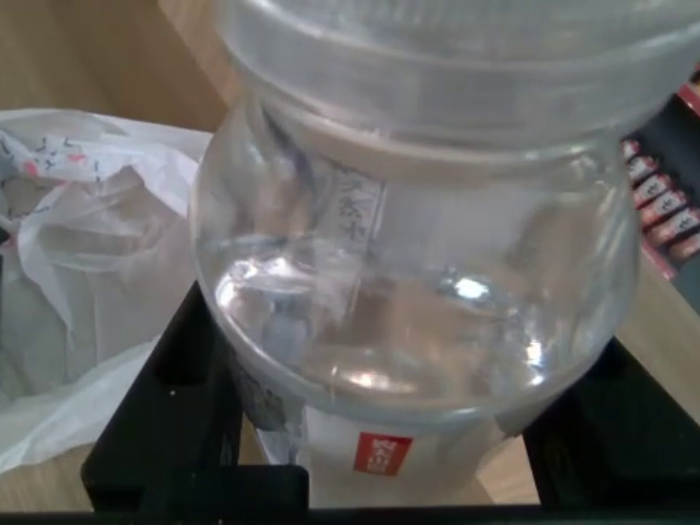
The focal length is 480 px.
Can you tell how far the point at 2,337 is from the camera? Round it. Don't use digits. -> thirty-four centimetres
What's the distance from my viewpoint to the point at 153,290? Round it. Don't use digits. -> forty-two centimetres
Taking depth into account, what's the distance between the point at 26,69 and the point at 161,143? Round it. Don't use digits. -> eighteen centimetres
